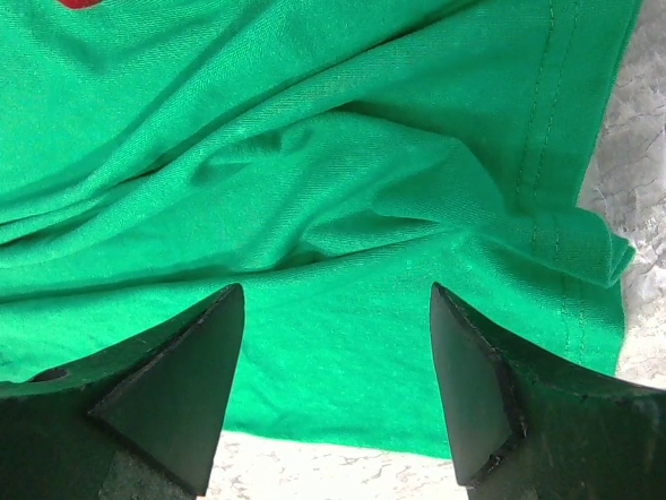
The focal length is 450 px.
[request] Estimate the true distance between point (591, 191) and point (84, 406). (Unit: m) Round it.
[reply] 0.15 meters
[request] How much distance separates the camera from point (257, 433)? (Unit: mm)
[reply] 306 millimeters
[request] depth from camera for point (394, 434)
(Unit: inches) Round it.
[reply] 10 inches
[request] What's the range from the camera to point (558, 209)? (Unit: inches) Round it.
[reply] 6 inches
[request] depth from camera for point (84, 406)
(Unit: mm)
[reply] 64 millimeters
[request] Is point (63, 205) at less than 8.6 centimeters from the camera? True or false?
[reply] false
